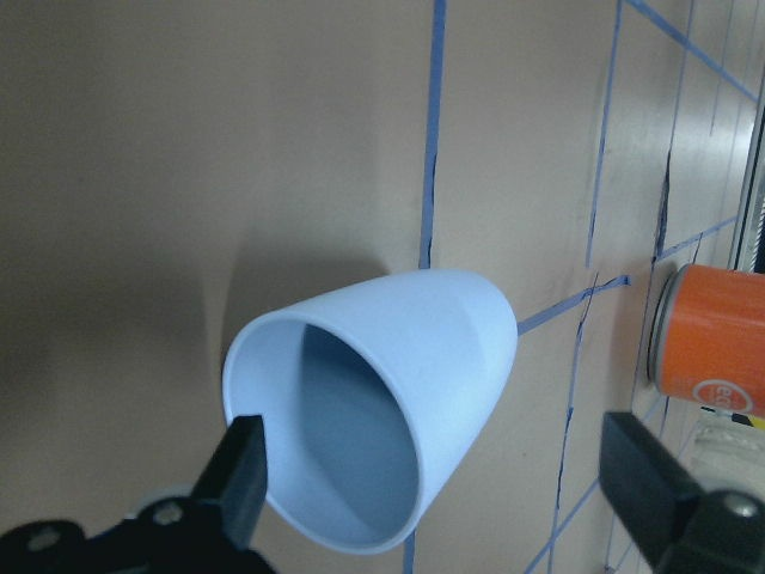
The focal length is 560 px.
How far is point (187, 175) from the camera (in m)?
0.169
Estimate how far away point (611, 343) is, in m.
0.573
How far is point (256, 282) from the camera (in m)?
0.197
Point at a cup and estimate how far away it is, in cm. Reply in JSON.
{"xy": [434, 349], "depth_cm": 17.0}
